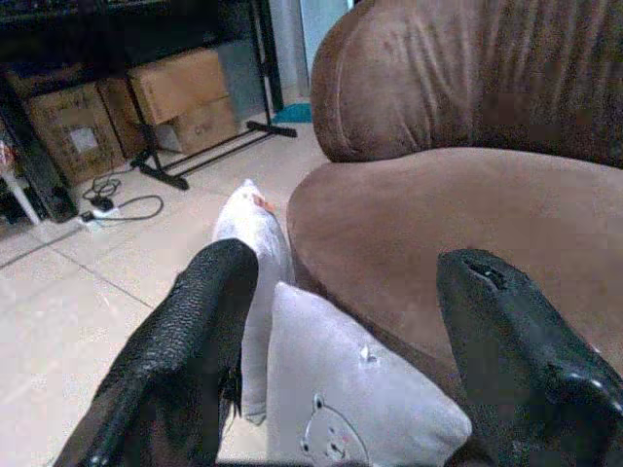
[request] Depth of the spot at pixel [341, 313] from the viewer?
[reply] Maybe 48 cm.
[request] Of the spot at pixel [429, 32] and the spot at pixel [598, 36], which is a longer way from the camera?
[reply] That would be the spot at pixel [429, 32].
[request] How far off is the spot at pixel [565, 330] from whoever took this picture?
[reply] I'd say 6 cm.
[request] The spot at pixel [510, 354] is how far from the camera?
[reply] Its depth is about 7 cm.
[request] please estimate depth for the spot at pixel [282, 408]
[reply] 45 cm or so.
